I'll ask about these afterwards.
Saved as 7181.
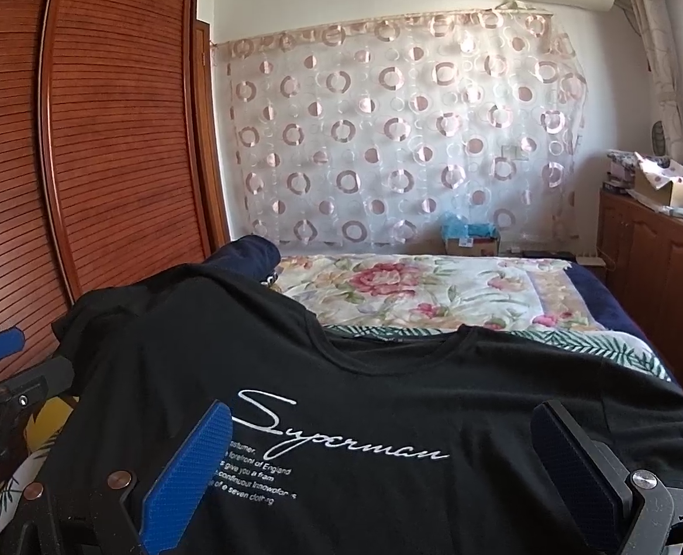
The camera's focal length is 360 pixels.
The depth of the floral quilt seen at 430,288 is 119.9 cm.
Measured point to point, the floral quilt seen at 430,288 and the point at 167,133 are 108.8 cm apart.
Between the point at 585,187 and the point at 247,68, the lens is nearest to the point at 585,187.
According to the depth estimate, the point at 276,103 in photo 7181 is 202.8 cm from the camera.
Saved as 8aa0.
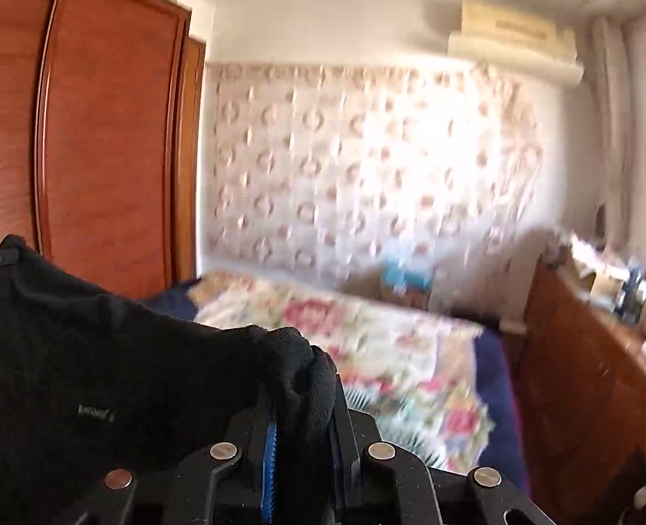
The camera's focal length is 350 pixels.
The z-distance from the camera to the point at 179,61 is 128.5 cm.
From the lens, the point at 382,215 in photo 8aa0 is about 217.2 cm away.
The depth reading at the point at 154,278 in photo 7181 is 43.4 cm.
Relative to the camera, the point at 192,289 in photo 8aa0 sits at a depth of 151.0 cm.
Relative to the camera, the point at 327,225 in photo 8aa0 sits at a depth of 227.8 cm.
